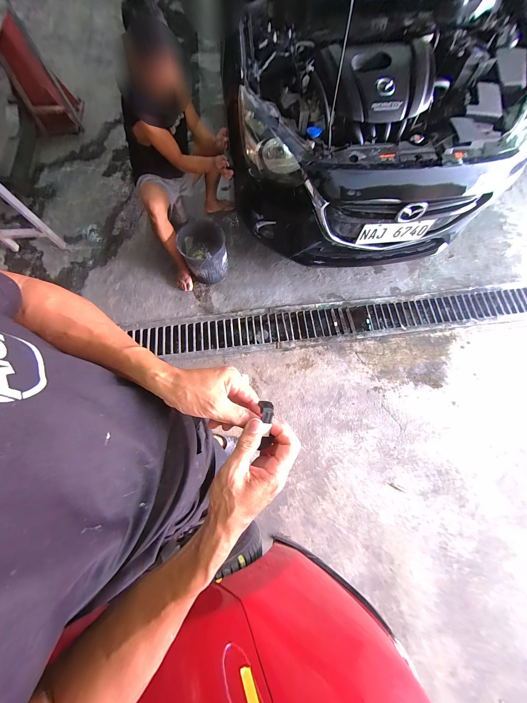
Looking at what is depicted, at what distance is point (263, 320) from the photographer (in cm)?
162.6

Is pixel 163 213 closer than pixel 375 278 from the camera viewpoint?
Yes

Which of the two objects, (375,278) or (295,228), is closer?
(295,228)

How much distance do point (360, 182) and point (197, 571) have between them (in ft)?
4.513

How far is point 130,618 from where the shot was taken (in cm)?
24.0

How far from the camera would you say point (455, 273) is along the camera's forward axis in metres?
1.836

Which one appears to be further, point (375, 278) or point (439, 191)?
point (375, 278)

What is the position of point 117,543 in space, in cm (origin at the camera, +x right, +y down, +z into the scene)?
(-14.6, 19.2, 22.2)

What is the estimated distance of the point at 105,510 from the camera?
0.720ft

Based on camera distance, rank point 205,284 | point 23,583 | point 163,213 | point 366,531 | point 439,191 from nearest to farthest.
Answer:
1. point 23,583
2. point 439,191
3. point 366,531
4. point 163,213
5. point 205,284

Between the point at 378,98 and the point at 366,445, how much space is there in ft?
5.873

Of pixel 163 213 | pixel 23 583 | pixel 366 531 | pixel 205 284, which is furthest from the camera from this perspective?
pixel 205 284

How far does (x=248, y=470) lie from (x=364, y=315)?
67.63 inches

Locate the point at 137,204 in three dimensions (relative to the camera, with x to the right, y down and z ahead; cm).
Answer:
(-110.6, -128.6, 194.2)

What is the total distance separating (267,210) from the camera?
146.3cm

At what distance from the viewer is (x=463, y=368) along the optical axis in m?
1.556

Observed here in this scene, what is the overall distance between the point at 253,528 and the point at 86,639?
2.483 feet

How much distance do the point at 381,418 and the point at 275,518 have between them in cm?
83.7

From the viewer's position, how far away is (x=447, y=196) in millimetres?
1083

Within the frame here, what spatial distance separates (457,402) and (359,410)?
66.4 centimetres

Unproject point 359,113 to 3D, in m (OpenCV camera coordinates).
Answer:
(0.460, -1.138, 1.060)

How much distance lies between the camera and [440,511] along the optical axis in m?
1.240

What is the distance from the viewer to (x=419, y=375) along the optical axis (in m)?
1.475
